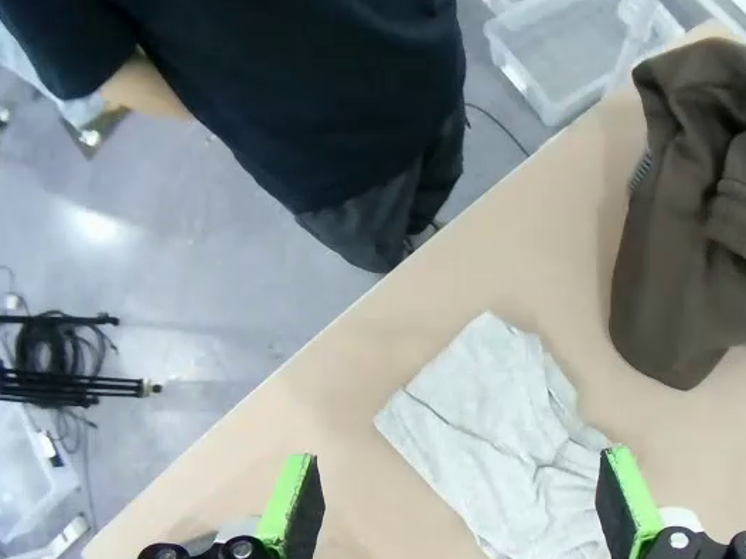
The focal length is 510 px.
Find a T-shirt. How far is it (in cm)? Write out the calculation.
Position in the image: (490, 452)
Edge pixels: (463, 519), (590, 426)
Size in pixels = sqrt((590 - 463)**2 + (519 - 426)**2) = 157 px
True size ~ 16.4 cm
Distance = focal length * true size / size in pixels = 510 * 16.4 / 157 = 53.3 cm
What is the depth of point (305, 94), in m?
0.446
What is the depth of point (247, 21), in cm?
33.9
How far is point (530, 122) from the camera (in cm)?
150.2
